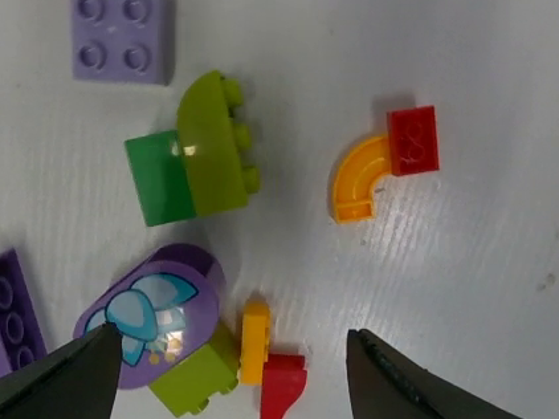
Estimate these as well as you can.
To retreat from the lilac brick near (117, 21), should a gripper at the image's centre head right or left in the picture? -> right
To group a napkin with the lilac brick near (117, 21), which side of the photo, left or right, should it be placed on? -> left
